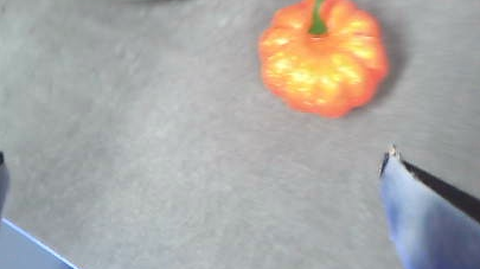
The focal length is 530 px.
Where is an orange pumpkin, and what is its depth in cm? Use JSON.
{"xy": [322, 56], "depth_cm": 33.6}
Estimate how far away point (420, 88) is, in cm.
36.3
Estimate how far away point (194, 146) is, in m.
0.39
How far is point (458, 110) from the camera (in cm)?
35.0
